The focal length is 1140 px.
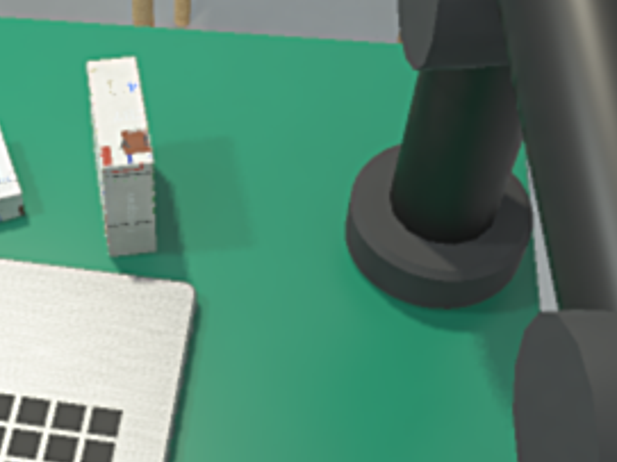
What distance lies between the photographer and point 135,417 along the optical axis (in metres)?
0.58

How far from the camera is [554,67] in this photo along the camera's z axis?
16.66 inches

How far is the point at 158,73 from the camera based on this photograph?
752 mm

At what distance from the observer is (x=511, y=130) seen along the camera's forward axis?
57.6 cm

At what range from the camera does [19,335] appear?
60.4 centimetres

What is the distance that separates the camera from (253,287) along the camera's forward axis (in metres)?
0.65

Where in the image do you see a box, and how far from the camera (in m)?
[124,155], 0.602 m

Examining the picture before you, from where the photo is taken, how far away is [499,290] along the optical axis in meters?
0.66

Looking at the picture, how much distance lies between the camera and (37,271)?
63.1cm
